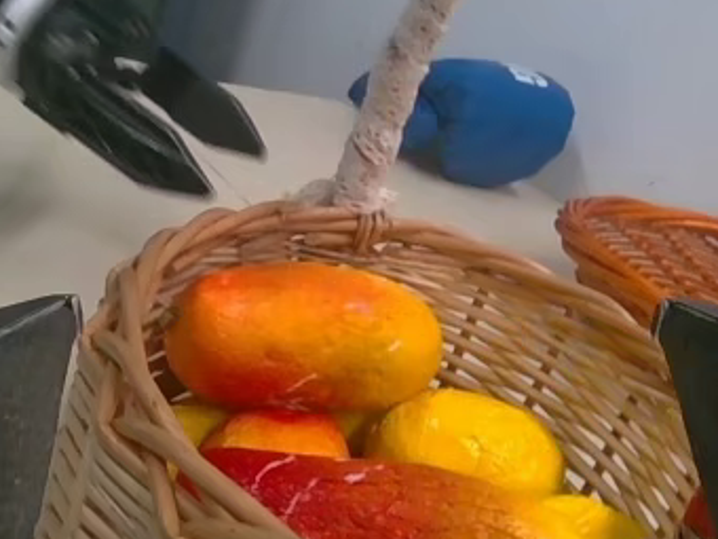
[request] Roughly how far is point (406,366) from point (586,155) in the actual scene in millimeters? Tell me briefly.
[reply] Point (406,366) and point (586,155) are 591 millimetres apart.
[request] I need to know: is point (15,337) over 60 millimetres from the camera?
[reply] yes
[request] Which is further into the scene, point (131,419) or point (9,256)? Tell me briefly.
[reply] Of point (131,419) and point (9,256), the camera is farther from point (9,256).
